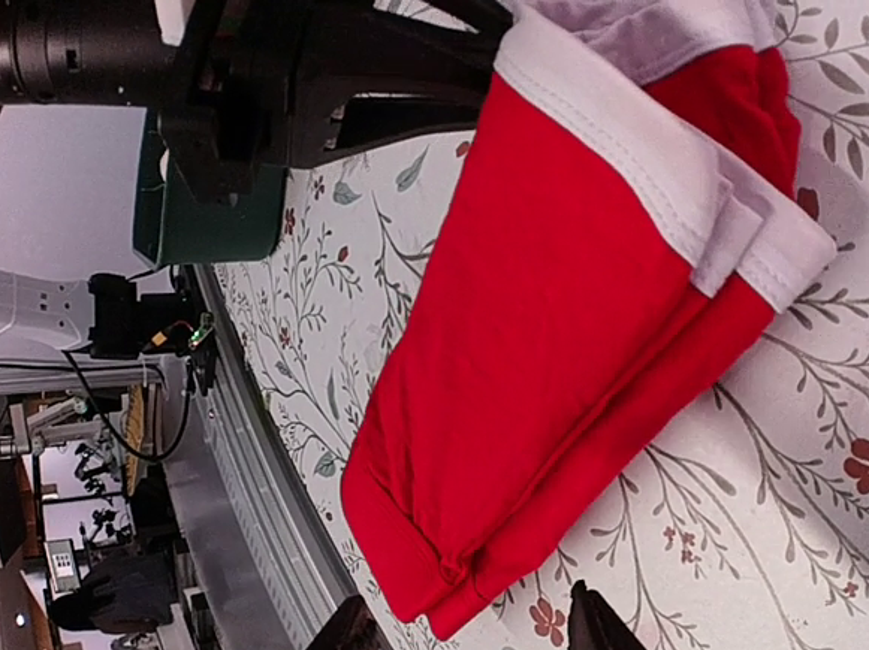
Q1. Versus the green tray at x=178, y=230, is the flower-printed table cover at x=763, y=546 further right or further left in the image?
A1. right

Q2. The flower-printed table cover at x=763, y=546 is where the green tray at x=178, y=230 needs to go. Does it have to move closer to the camera or farther from the camera?
A2. closer

Q3. To get to the flower-printed table cover at x=763, y=546, does the green tray at x=178, y=230 need to travel up or down in the frame?
A3. down

